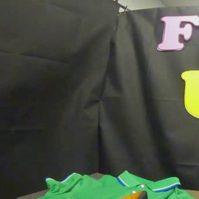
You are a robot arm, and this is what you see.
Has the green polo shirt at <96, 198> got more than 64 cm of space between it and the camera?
No
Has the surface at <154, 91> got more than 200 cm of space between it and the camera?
No
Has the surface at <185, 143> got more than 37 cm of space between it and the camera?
Yes
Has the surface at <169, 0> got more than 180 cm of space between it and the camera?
Yes
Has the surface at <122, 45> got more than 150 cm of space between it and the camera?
No
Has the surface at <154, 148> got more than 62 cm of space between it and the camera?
Yes
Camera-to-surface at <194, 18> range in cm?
104.8
